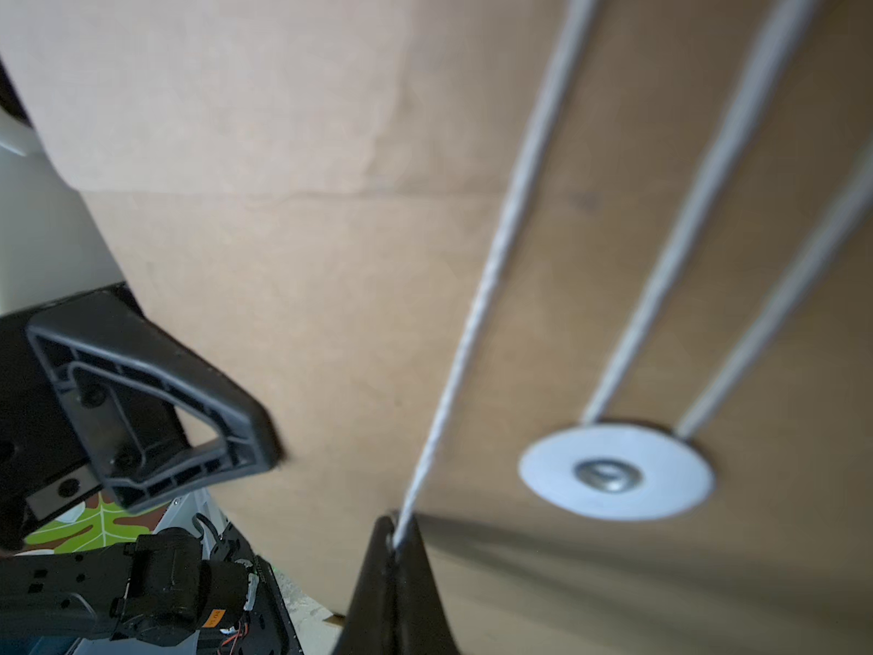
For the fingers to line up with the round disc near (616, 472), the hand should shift 3.2 cm to the right.
